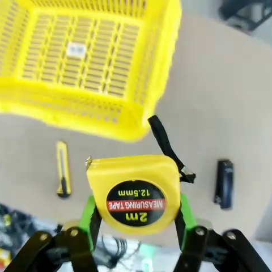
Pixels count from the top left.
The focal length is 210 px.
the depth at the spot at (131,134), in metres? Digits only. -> 0.259
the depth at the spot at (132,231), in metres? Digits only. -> 0.121
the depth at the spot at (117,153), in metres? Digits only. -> 0.443
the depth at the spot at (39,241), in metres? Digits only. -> 0.085
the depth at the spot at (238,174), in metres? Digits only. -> 0.464
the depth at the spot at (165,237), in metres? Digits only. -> 0.480
